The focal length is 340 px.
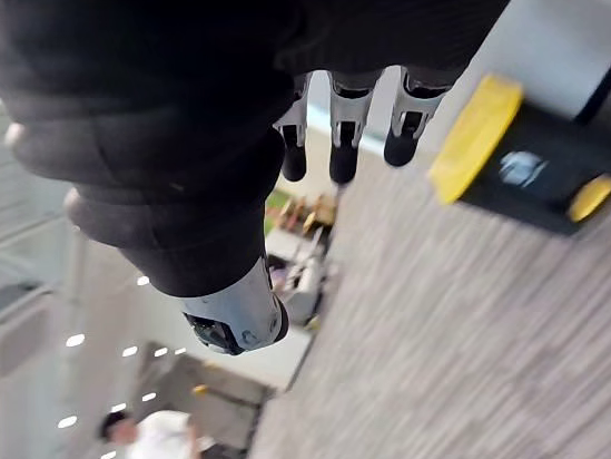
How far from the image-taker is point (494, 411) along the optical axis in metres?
1.053

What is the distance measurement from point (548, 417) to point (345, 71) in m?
1.111

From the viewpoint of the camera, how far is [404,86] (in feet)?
0.450

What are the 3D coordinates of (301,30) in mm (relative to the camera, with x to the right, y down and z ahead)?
(-1, -39, 67)

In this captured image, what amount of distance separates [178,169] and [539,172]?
3.444ft

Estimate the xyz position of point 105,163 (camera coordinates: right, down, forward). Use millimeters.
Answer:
(-42, -14, 69)

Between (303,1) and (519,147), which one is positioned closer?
(303,1)

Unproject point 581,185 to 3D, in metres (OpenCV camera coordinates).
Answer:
(0.724, -0.115, 0.909)

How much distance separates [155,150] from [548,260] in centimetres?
128.1

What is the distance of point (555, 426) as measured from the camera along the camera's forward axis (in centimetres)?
83.2

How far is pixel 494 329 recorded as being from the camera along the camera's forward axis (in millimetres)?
1206

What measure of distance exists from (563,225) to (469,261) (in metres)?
0.623

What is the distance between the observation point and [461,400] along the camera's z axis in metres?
1.240

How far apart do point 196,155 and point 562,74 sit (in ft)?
4.392

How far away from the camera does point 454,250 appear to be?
1756 mm

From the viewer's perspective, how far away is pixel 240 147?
0.249ft

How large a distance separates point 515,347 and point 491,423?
248mm

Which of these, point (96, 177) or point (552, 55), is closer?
point (96, 177)

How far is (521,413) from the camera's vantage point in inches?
37.30

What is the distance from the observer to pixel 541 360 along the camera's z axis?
95.1 cm

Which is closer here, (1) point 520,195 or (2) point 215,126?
(2) point 215,126
